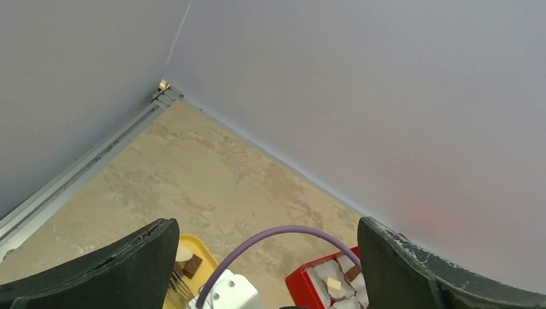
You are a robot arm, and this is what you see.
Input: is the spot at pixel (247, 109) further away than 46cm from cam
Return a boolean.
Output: True
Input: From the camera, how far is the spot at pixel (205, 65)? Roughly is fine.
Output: About 78cm
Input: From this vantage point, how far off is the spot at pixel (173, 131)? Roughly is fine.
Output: About 74cm
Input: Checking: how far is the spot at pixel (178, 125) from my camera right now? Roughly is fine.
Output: About 76cm
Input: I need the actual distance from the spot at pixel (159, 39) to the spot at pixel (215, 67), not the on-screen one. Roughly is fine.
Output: About 14cm
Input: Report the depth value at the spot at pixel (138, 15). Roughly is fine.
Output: About 55cm
